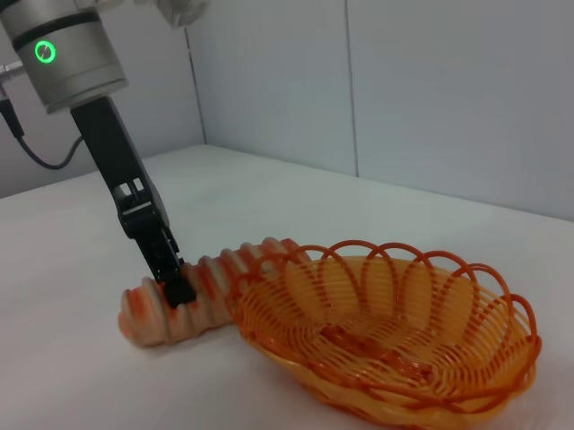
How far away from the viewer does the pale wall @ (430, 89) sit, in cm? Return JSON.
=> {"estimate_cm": 57.0}
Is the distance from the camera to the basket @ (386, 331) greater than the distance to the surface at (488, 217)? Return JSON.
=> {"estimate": false}
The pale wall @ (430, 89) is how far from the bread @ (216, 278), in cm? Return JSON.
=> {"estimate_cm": 32.0}
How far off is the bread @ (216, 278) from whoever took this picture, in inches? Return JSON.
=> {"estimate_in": 15.5}
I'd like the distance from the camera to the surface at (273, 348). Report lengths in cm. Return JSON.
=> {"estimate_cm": 29.3}
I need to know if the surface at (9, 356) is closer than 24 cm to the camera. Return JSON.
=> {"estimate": false}
